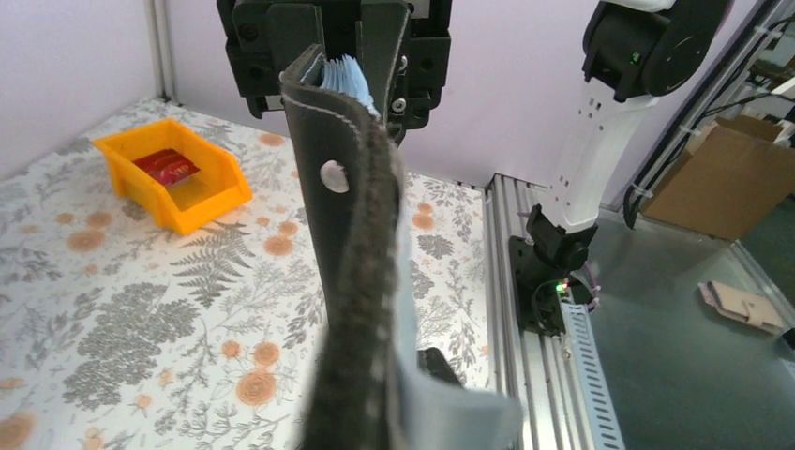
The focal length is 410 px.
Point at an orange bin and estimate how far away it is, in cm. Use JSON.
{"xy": [161, 199], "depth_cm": 51.4}
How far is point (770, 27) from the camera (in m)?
0.64
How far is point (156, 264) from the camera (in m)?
0.52
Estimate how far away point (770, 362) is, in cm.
64.7
